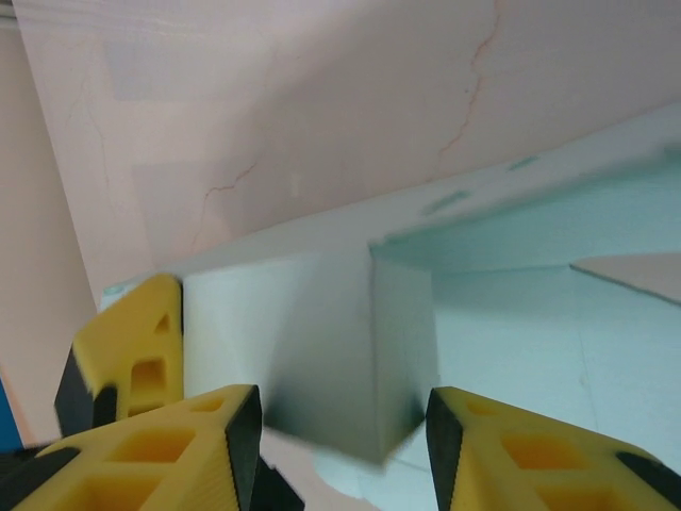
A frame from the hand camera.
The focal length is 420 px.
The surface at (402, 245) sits 183 millimetres from the camera.
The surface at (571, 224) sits 141 millimetres from the camera.
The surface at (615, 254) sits 135 millimetres from the camera.
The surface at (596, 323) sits 144 millimetres from the camera.
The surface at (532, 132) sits 144 millimetres from the camera.
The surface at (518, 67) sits 142 millimetres from the camera.
